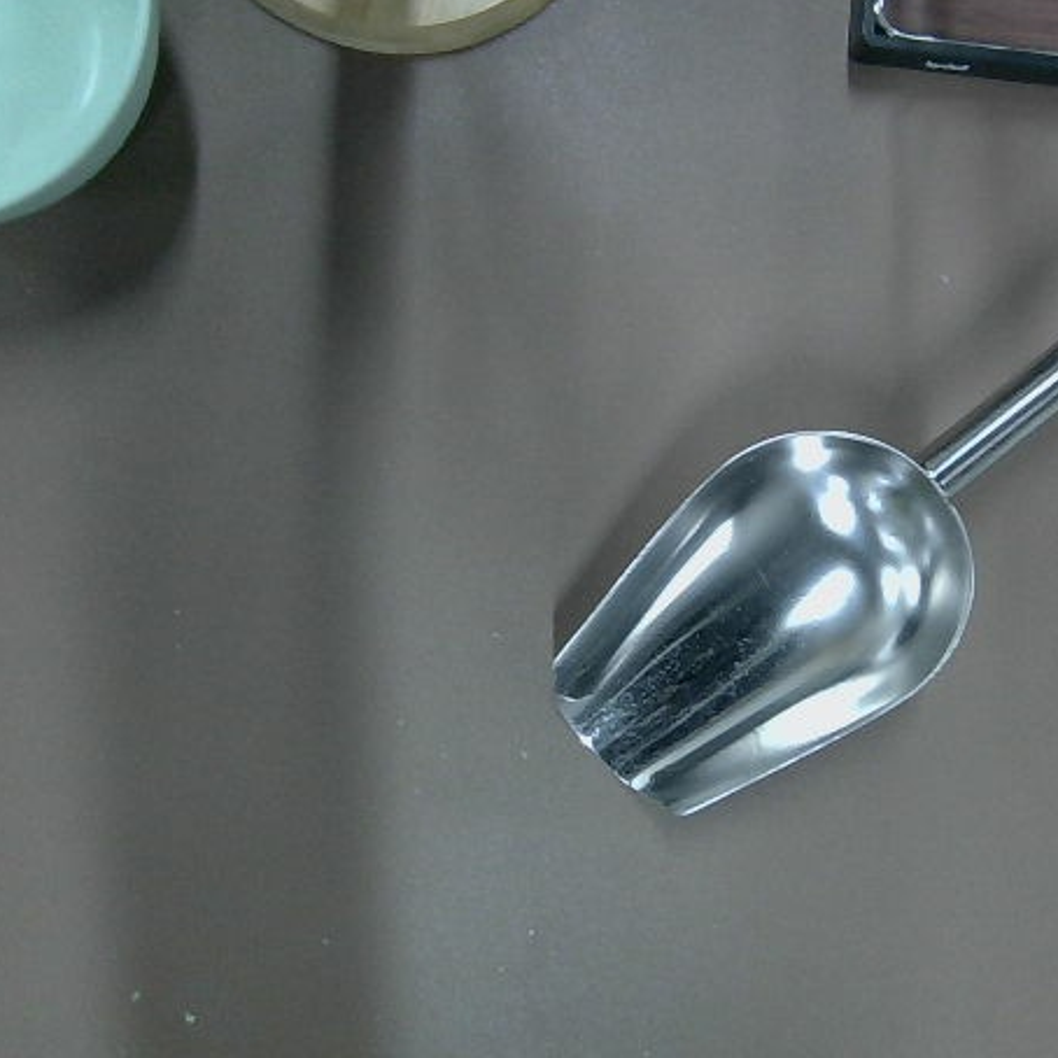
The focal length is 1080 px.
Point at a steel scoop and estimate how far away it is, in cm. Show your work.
Pixel: (800, 597)
Endpoints: (828, 432), (949, 653)
Apparent span = √((949 - 828)² + (653 - 432)²) = 252 px
Physical span ≈ 8.1 cm
Distance = focal length × physical span / apparent span = 1080 × 8.1 / 252 = 34.7 cm
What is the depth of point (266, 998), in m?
0.367
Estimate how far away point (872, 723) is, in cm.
38.2
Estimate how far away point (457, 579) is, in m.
0.366
